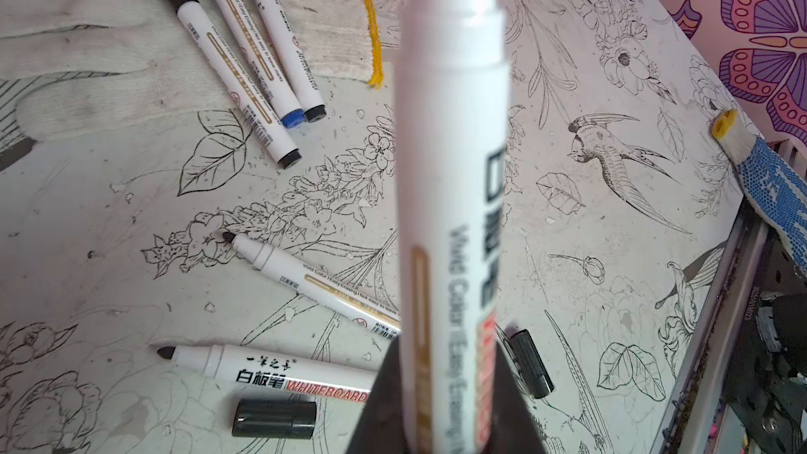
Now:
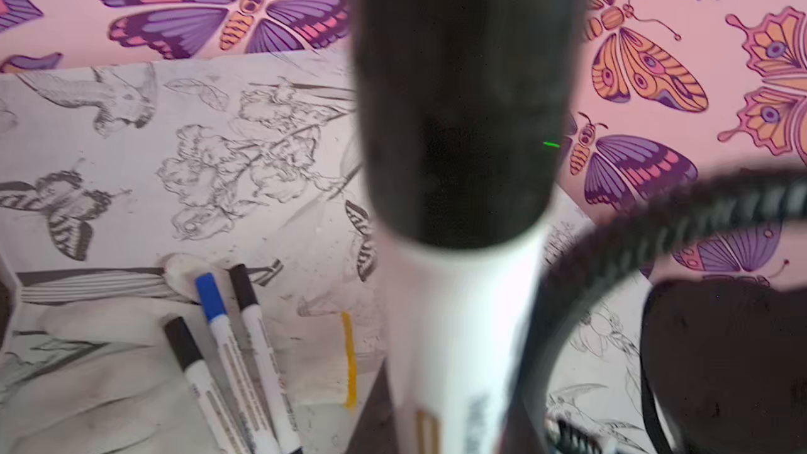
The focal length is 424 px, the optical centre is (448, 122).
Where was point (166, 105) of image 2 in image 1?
out of view
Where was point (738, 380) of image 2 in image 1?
moved
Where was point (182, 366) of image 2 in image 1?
[173, 7]
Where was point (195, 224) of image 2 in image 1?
out of view
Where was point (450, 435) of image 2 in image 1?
moved
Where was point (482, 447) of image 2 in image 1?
moved
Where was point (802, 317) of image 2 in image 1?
moved
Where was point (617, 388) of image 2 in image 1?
[650, 125]
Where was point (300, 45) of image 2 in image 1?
out of view
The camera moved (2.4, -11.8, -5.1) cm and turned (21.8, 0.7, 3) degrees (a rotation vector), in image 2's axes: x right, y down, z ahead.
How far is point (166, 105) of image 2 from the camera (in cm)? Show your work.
Same point in image 1: out of view, so can't triangulate
Depth: about 44.9 cm
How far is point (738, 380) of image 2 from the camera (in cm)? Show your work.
Same point in image 1: it moved, so can't triangulate
Depth: about 14.0 cm
